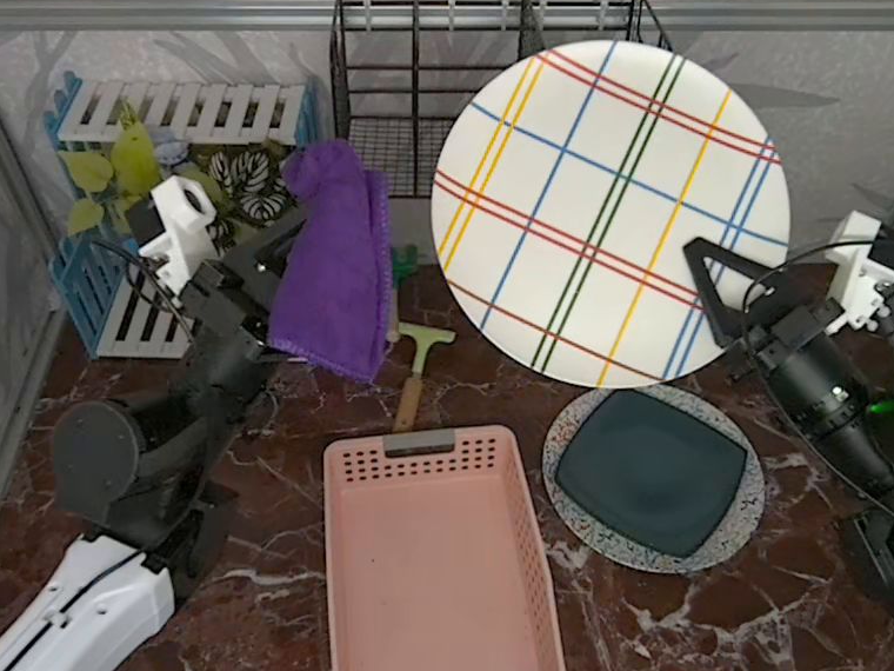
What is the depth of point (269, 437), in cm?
104.6
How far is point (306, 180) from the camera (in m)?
0.511
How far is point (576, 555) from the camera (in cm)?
95.2
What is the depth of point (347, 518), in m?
0.973
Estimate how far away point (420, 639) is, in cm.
88.3
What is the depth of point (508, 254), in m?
0.614
